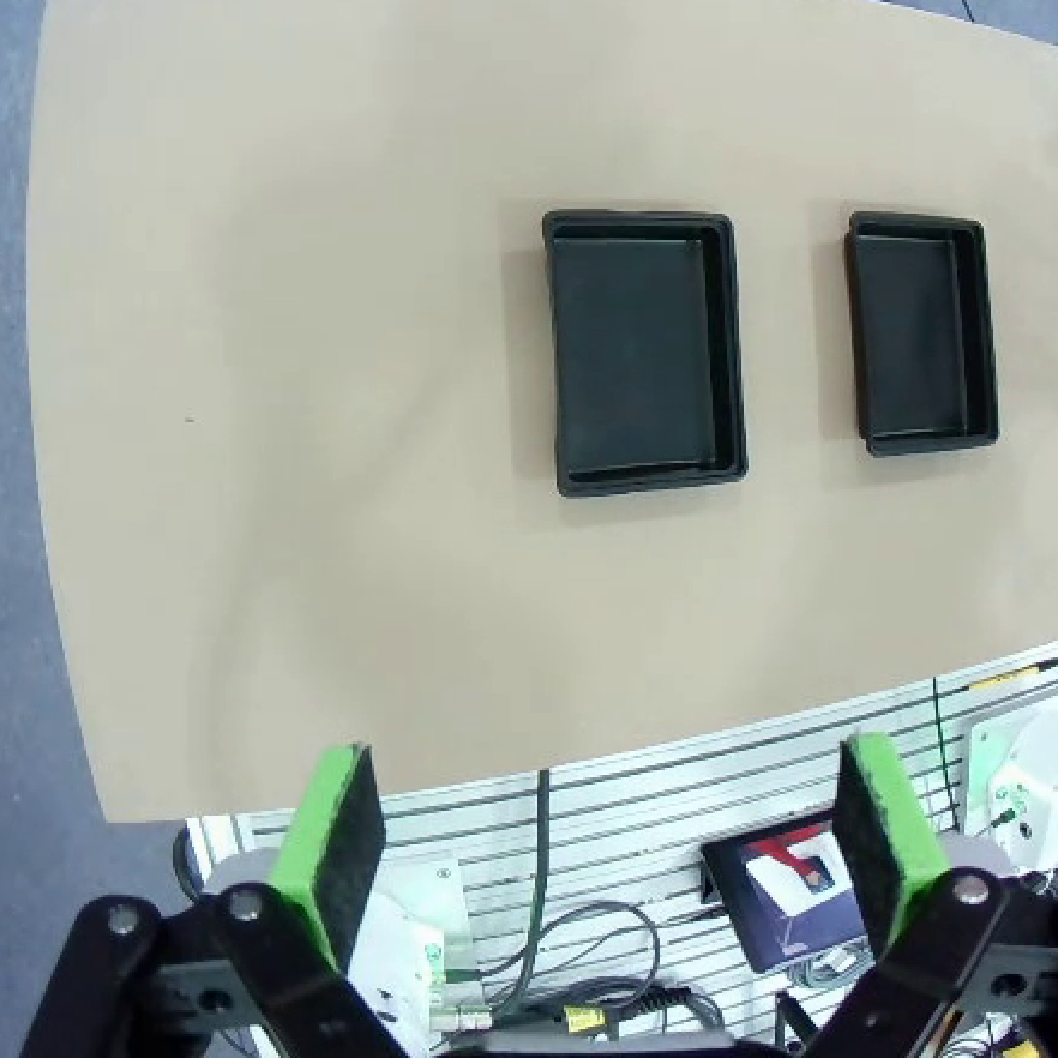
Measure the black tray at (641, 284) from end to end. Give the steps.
Real size: about 18.9 cm
Edge pixels: (637, 214), (652, 487)
Apparent size = sqrt((652 - 637)^2 + (487 - 214)^2) = 273 px
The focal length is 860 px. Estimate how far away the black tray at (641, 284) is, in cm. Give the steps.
Distance = focal length * real size / apparent size = 860 * 18.9 / 273 = 59.5 cm
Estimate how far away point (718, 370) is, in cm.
61.4
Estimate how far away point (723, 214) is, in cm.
58.8
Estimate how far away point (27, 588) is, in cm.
122.8
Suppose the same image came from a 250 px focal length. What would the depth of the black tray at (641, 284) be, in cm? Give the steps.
Distance = focal length * real size / apparent size = 250 * 18.9 / 273 = 17.3 cm
